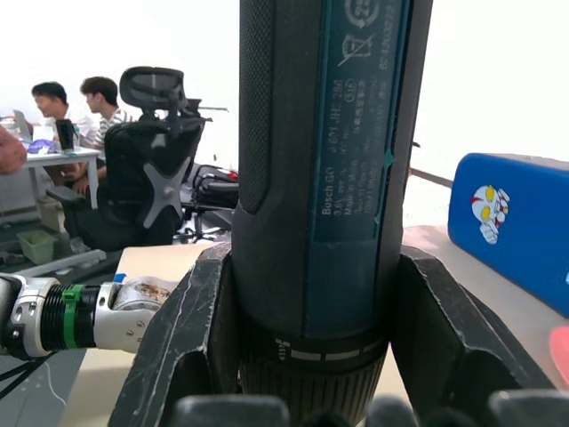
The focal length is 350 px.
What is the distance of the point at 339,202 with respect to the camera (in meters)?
0.061

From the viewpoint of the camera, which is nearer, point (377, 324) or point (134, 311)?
point (377, 324)

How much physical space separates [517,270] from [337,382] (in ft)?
1.955

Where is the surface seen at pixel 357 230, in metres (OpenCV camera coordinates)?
(0.013, 0.004, 0.063)

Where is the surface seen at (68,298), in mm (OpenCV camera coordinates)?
(-183, 75, 289)

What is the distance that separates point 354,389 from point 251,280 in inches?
1.35

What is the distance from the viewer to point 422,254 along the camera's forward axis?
0.075m

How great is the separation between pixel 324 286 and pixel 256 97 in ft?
0.119

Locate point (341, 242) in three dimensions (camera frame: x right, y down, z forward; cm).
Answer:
(1.0, 0.6, 6.3)

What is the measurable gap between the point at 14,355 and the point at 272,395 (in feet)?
0.994

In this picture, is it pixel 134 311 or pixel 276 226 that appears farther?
pixel 134 311

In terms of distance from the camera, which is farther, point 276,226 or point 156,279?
point 156,279

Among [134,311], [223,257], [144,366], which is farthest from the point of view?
[134,311]

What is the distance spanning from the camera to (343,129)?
0.191 feet

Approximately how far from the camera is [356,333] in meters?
0.070

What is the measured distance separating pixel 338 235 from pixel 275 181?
0.048 ft

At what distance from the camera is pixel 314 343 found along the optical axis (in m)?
0.069

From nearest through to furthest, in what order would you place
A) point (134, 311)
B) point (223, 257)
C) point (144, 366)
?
point (144, 366), point (223, 257), point (134, 311)

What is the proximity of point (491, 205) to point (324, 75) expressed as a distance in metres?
0.659

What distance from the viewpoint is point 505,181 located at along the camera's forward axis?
1.913 feet

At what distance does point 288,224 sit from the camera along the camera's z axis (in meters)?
0.062

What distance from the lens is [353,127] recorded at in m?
0.059

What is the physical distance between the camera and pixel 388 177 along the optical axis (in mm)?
62
